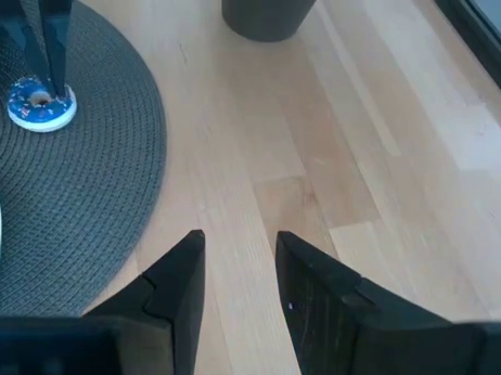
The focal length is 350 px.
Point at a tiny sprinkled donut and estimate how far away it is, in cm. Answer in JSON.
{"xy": [40, 113], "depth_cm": 25.9}
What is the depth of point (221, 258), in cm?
24.3
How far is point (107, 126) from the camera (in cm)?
27.8
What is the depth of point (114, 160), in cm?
26.5
